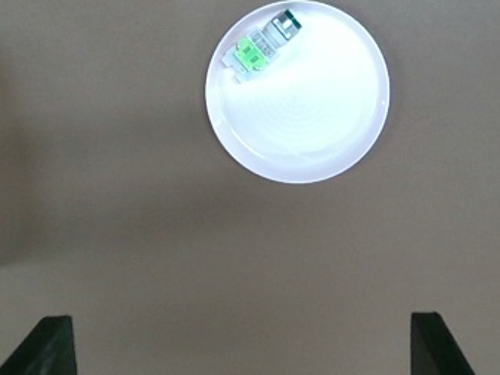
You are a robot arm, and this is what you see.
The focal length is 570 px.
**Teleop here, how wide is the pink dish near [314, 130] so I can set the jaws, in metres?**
0.185 m

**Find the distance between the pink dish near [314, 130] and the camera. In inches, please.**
23.1 in

